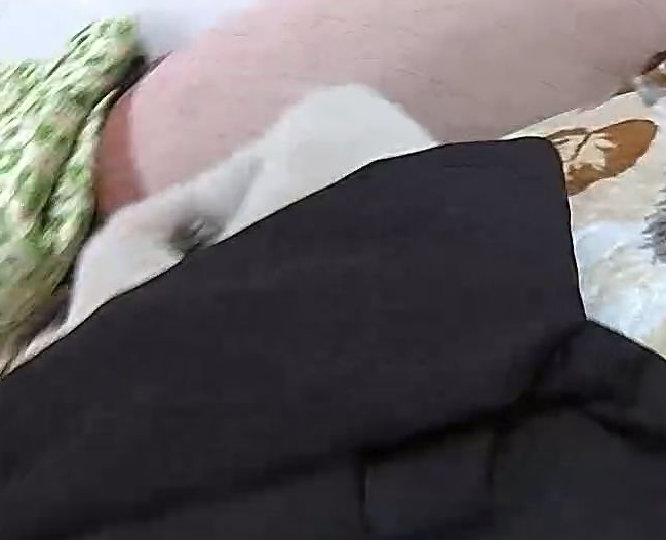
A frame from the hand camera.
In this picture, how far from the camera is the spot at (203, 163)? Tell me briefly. About 24.3 inches from the camera.
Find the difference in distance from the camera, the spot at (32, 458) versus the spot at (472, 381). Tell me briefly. 4.0 inches.
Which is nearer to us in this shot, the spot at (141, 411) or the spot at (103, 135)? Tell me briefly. The spot at (141, 411) is nearer.
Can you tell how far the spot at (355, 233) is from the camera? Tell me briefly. It's roughly 11.9 inches from the lens.
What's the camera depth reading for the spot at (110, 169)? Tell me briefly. Its depth is about 26.5 inches.
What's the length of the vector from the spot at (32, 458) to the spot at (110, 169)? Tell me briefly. Roughly 16.6 inches in a straight line.
